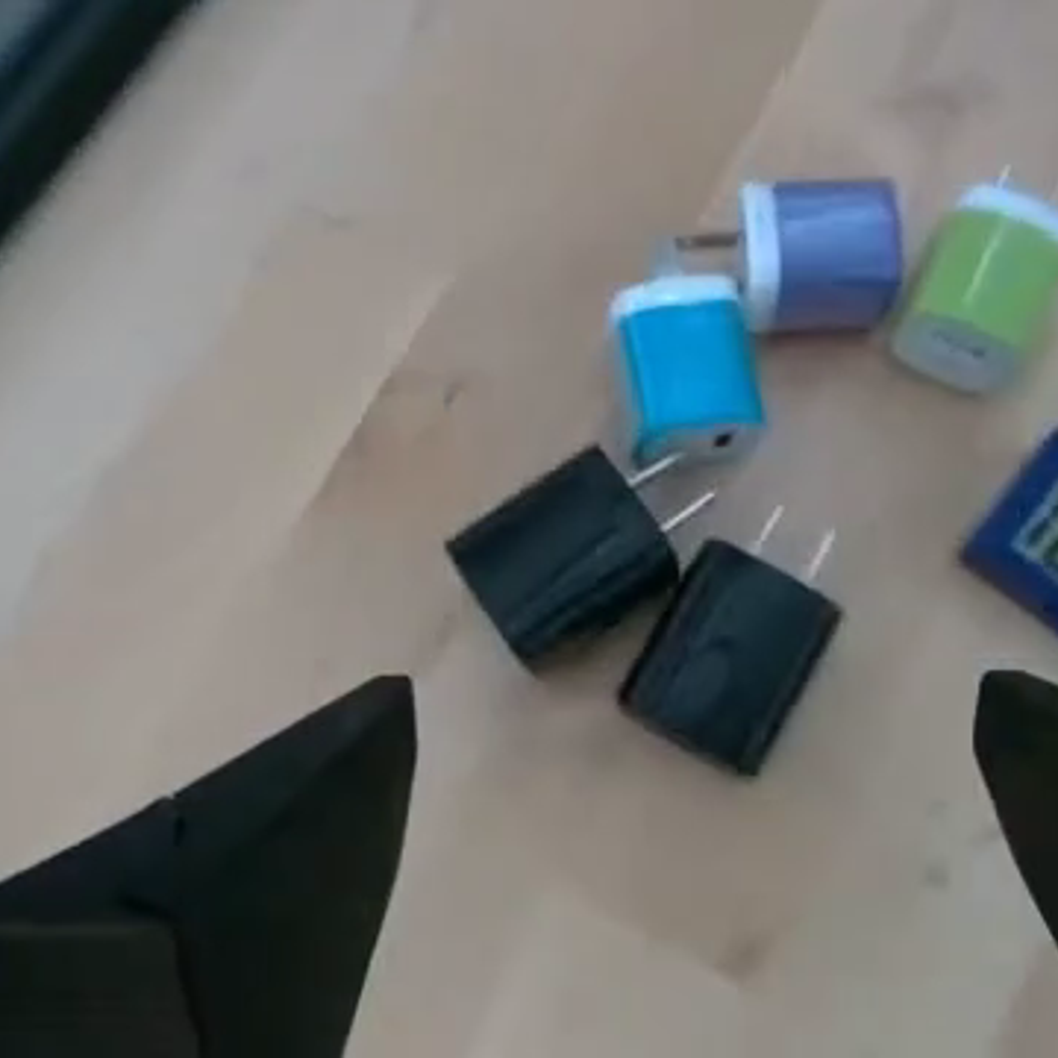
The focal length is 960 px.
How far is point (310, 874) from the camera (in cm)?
7.7
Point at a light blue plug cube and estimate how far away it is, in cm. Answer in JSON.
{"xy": [683, 371], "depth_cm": 20.0}
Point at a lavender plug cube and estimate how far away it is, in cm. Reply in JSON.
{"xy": [824, 251], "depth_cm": 20.7}
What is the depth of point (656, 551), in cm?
18.8
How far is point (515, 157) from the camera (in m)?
0.249
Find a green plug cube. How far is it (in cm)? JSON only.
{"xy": [991, 286], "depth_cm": 20.2}
